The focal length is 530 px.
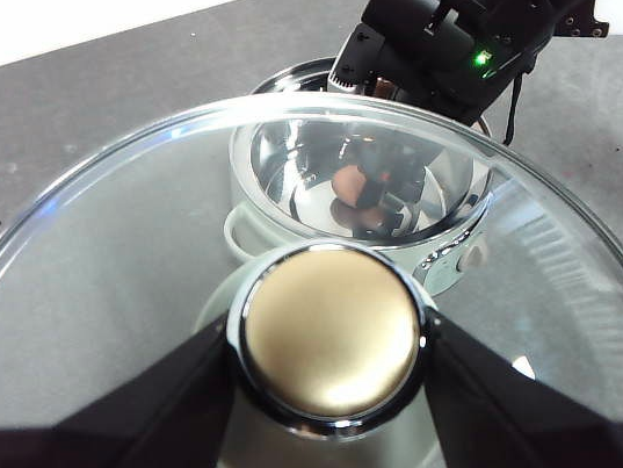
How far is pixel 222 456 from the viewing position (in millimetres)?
119

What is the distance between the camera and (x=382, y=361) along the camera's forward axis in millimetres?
103

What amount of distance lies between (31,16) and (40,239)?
64.2 centimetres

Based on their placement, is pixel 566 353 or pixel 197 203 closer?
pixel 566 353

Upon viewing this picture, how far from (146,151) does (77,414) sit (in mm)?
134

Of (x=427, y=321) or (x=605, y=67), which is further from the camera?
(x=605, y=67)

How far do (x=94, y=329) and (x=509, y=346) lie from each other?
38.8 centimetres

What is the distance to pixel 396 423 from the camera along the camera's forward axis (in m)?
0.116

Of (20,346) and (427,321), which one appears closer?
(427,321)

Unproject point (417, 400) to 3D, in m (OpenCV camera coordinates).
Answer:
(0.024, 0.037, 0.120)

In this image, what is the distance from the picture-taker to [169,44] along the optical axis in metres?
0.764

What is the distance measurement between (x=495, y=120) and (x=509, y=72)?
1.203 feet

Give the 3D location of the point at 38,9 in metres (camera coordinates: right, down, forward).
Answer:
(-0.353, -0.291, 0.689)

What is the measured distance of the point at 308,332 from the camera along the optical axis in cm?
10.6

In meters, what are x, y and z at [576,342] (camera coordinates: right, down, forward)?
(0.248, 0.101, 0.492)

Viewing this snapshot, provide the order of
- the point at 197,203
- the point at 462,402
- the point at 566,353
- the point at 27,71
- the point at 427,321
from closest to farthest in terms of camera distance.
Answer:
the point at 462,402 → the point at 427,321 → the point at 566,353 → the point at 197,203 → the point at 27,71

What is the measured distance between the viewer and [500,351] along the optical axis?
0.487 metres

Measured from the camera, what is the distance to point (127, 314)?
1.651ft

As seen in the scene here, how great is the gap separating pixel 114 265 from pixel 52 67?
14.17 inches

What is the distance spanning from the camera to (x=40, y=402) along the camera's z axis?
0.456 m

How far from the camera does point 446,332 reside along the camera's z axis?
4.41 inches

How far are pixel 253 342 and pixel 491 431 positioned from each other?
0.046 m

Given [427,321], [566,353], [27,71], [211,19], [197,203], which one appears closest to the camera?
[427,321]
